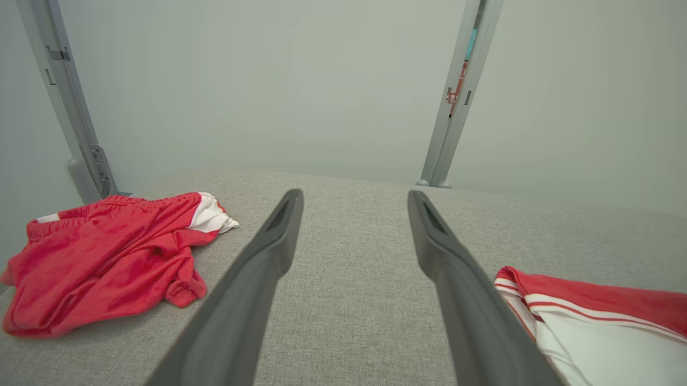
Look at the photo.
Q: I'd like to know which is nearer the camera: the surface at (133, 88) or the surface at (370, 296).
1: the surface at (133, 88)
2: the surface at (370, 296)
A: 2
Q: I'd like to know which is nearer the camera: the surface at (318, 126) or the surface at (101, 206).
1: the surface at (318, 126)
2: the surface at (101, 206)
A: 2
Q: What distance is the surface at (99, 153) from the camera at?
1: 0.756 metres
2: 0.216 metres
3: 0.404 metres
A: 1
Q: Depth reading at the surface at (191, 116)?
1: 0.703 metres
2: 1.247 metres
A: 1
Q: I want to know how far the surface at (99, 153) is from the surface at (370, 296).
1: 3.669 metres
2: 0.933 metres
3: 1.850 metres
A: 2
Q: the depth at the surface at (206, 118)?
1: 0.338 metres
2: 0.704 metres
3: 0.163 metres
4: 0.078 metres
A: 2
